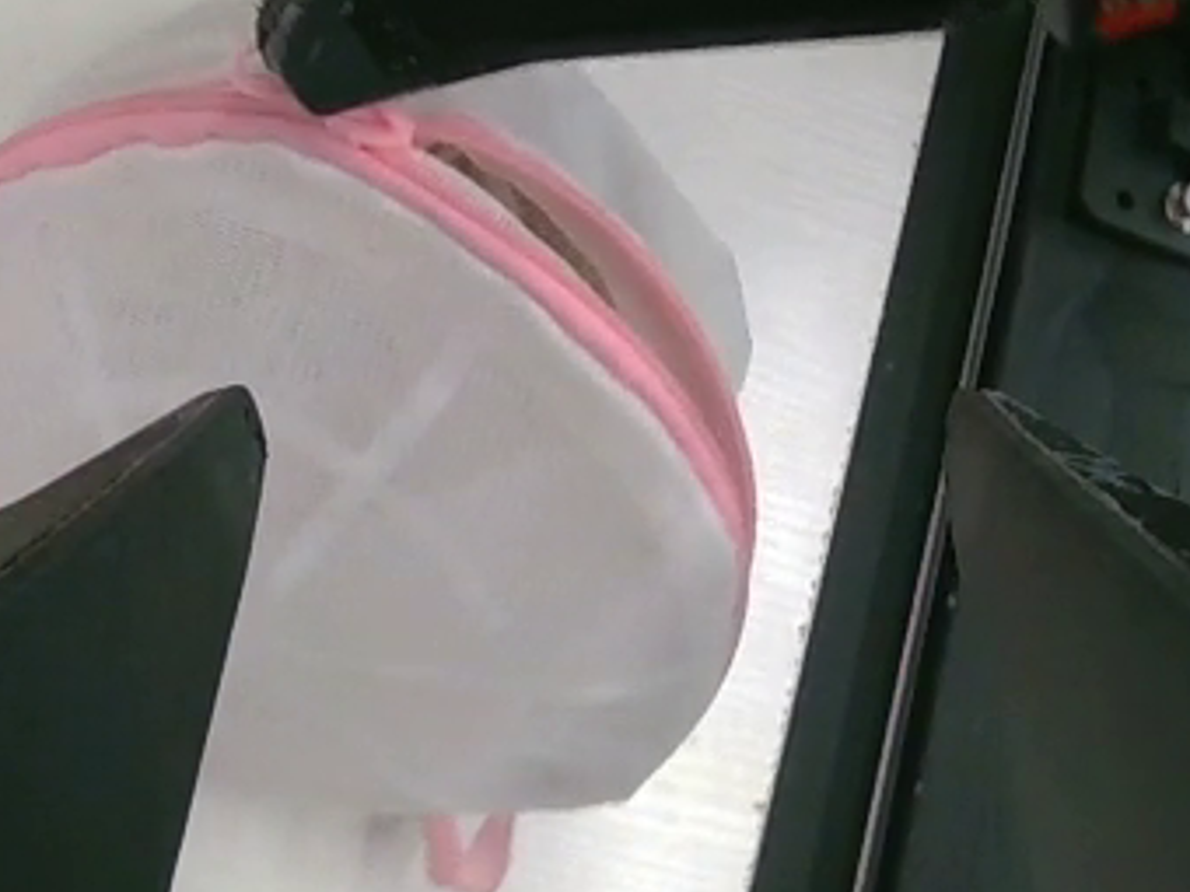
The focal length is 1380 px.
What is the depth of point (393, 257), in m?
0.178
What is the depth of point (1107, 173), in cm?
41.4
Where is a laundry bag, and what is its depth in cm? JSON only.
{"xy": [477, 313], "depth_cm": 18.0}
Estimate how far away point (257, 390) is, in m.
0.200
